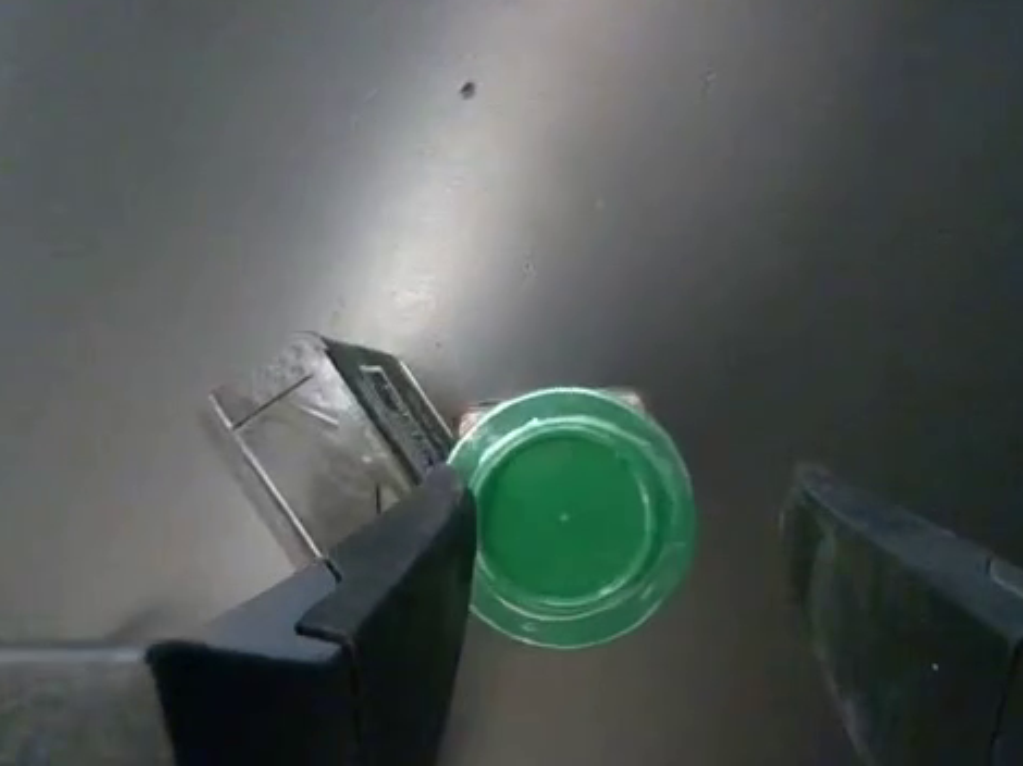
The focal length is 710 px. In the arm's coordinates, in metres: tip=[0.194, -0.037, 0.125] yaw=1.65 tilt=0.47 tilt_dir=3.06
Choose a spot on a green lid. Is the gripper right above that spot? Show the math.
Green lid: at (567, 462)
Going straight down, the gripper lands at: (624, 503)
Error right in the image: about -0.009 m
Error up in the image: about 0.007 m
Image right, in the arm's axes = (cos(yaw), sin(yaw)) = (cos(1.65), sin(1.65)) = (-0.079, 0.997)
Image up, in the arm's axes = (-sin(yaw), cos(yaw)) = (-0.997, -0.079)
Move = error right * image right + error up * image up = -0.009 * (-0.079, 0.997) + 0.007 * (-0.997, -0.079) = (-0.006, -0.010) m
New position = tip + move = (0.194, -0.037) + (-0.006, -0.010) = (0.188, -0.047) m
Distance to move = sqrt((-0.006)^2 + (-0.010)^2) = 0.012 m
Lined up (within 0.02 m)? 0.012 < 0.02, so yes
